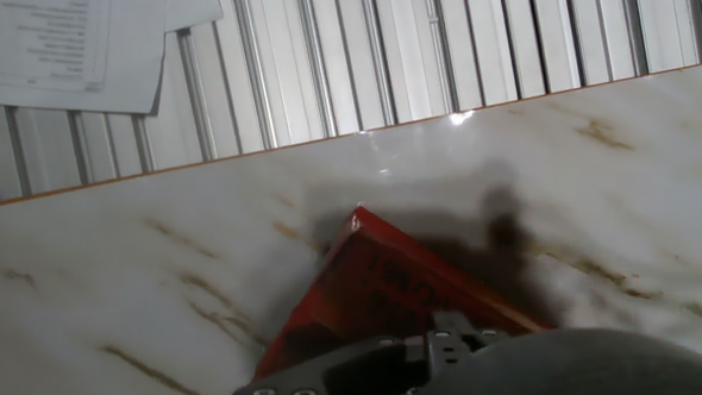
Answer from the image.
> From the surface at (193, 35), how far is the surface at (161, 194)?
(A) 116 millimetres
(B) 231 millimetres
A
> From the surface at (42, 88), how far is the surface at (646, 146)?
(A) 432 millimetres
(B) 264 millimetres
A
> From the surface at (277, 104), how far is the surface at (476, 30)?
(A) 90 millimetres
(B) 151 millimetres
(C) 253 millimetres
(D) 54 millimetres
B
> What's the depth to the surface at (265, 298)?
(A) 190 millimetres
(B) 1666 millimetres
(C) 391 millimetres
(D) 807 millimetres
C
